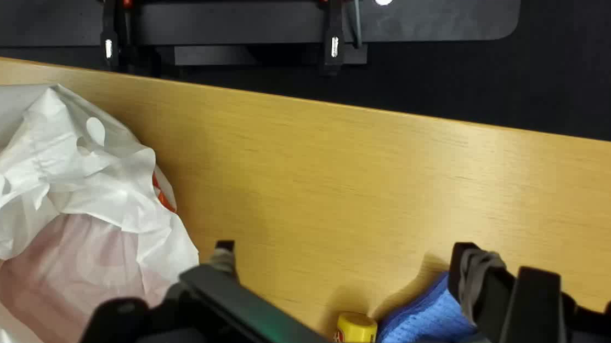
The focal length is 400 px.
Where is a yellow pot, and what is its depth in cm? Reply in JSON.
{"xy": [356, 330], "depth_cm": 38.4}
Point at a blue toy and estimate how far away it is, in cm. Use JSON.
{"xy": [425, 318], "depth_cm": 38.9}
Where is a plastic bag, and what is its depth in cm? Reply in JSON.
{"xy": [97, 241], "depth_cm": 41.5}
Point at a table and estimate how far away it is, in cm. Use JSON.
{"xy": [299, 175], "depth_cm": 39.5}
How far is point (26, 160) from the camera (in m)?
0.319
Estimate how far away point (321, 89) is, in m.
1.144
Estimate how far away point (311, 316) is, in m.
0.423
